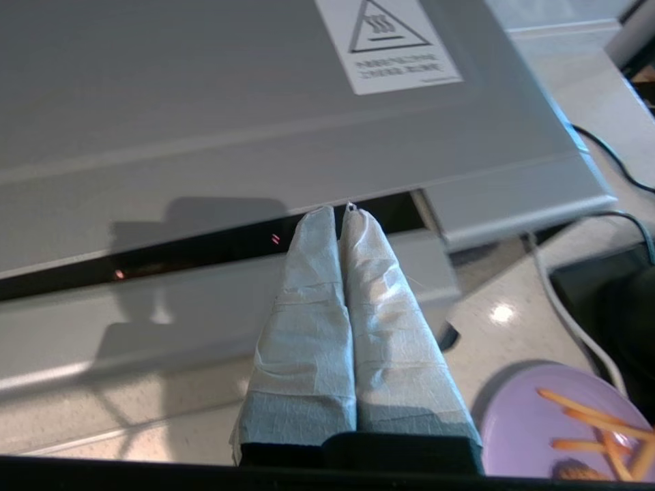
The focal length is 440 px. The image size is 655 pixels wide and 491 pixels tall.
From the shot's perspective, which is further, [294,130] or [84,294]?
[294,130]

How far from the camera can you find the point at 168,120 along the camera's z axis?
0.599 ft

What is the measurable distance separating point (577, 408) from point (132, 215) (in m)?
0.477

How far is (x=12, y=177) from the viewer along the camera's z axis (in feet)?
0.523

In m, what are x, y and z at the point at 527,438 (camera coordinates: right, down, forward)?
(0.195, 0.189, 0.443)

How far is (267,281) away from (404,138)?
91 mm

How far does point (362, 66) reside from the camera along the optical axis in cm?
21.3

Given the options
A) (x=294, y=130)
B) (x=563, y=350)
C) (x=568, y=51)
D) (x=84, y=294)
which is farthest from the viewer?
(x=568, y=51)

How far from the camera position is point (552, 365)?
465 millimetres

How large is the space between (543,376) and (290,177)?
40.5 cm

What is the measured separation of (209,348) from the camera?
0.502 feet

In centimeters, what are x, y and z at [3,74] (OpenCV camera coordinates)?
(-14.1, -7.4, 17.9)

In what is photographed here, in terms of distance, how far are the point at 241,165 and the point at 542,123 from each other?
144 mm

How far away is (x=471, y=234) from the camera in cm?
18.9

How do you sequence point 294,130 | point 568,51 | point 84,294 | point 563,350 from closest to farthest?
point 84,294
point 294,130
point 563,350
point 568,51

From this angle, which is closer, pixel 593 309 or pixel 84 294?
pixel 84 294

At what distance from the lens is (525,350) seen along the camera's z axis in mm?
490

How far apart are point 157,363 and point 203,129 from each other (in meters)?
0.097

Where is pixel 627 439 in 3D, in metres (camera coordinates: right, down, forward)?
(0.295, 0.192, 0.454)

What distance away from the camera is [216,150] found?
18.0 centimetres

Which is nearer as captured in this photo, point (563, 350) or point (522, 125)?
point (522, 125)

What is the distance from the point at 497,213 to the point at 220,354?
5.07 inches

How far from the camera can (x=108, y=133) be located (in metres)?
0.175
